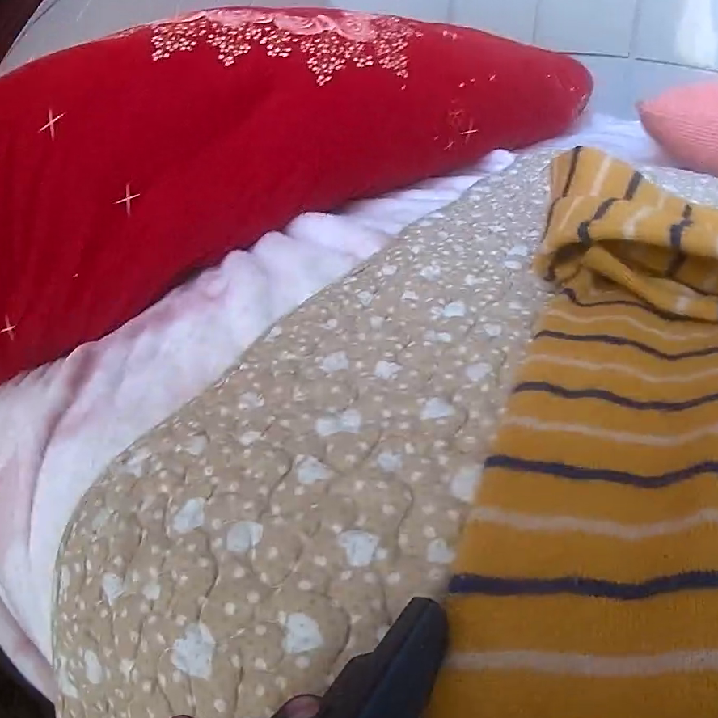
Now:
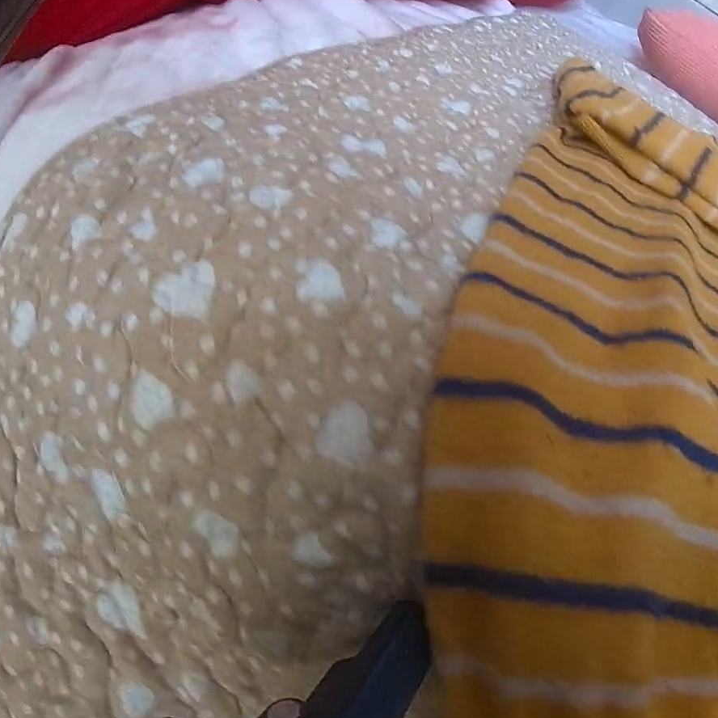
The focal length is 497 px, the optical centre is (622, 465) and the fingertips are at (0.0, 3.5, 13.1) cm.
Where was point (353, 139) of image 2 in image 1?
[327, 420]
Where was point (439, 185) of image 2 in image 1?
[421, 444]
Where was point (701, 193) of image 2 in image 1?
out of view
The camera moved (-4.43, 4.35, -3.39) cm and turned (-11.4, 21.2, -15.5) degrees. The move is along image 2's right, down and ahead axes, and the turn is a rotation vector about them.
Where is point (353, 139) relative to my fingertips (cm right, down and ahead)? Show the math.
Same point in image 1: (327, 420)
Lens distortion: too large to triangulate
Estimated depth ≈ 13.6 cm
Right of the camera ≈ -10.1 cm
Down from the camera ≈ -12.3 cm
From the fingertips = (right, down, depth) − fingertips = (-10.1, -12.3, 13.6) − (0.0, 3.5, 13.1) = (-10.1, -15.8, 0.5) cm
If I closed now, would that point be between the fingertips? no
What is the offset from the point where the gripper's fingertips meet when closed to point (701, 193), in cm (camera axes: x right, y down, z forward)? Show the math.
Same point in image 1: out of view, so can't triangulate
Estimated depth ≈ 27.6 cm
Right of the camera ≈ 5.0 cm
Down from the camera ≈ -17.1 cm
From the fingertips = (right, down, depth) − fingertips = (5.0, -17.1, 27.6) − (0.0, 3.5, 13.1) = (5.0, -20.6, 14.5) cm
If I closed now, would that point be between the fingertips? no
